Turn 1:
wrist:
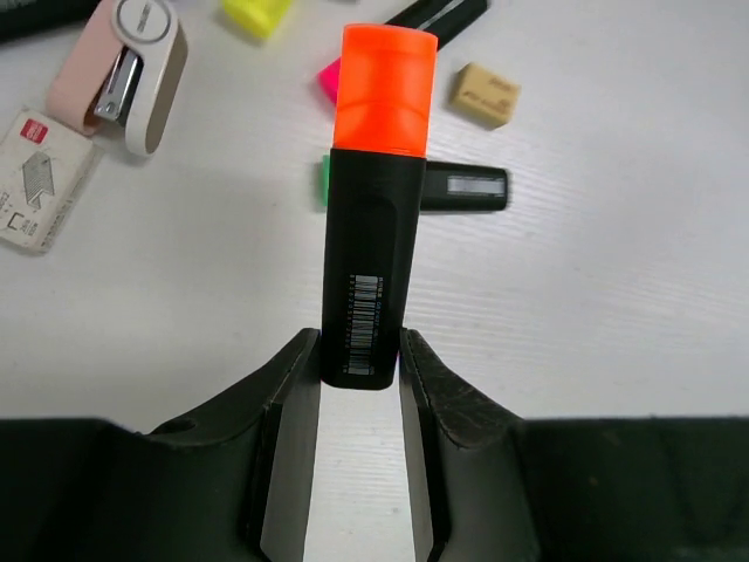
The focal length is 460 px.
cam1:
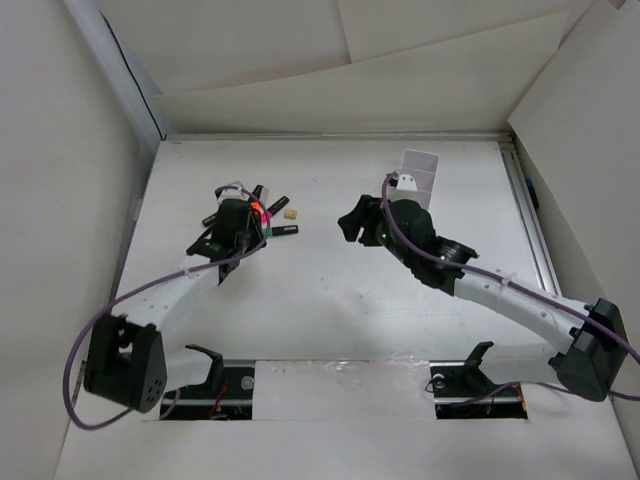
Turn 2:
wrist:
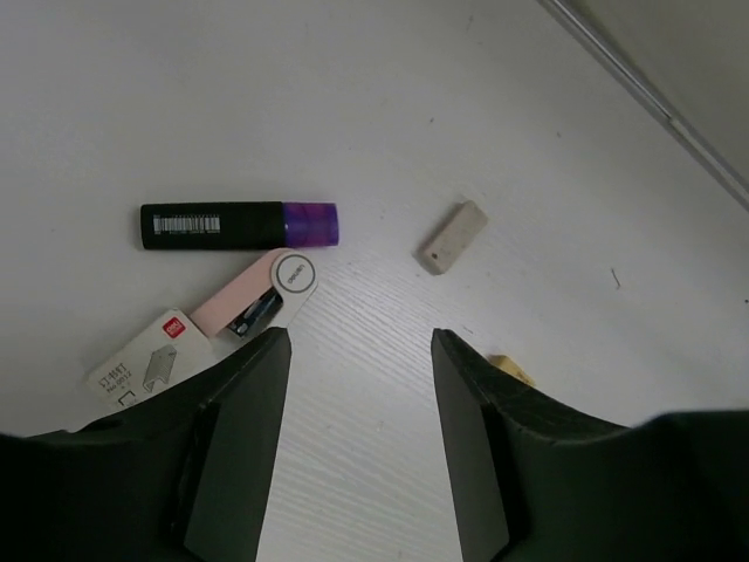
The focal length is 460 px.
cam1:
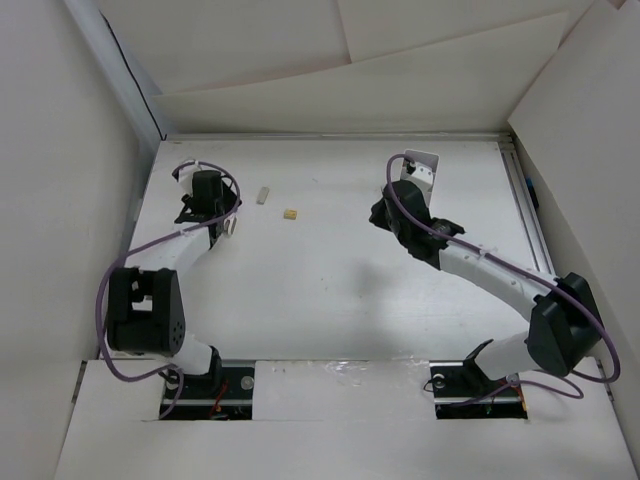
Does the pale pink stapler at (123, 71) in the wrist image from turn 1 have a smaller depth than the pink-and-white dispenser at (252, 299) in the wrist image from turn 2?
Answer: Yes.
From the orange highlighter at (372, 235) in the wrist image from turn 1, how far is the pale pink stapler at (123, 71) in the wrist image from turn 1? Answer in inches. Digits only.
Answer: 5.7
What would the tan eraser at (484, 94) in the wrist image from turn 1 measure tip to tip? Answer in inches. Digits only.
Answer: 1.4
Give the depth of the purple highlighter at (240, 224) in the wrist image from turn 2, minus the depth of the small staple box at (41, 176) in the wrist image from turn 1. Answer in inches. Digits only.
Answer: 2.1
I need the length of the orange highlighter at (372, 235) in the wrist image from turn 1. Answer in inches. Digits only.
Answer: 4.0
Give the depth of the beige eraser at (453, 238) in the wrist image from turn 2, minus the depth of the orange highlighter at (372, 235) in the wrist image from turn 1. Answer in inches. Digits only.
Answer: 6.8
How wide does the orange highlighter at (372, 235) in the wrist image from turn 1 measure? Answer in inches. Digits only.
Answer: 1.0
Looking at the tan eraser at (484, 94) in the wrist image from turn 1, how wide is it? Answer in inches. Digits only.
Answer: 1.0
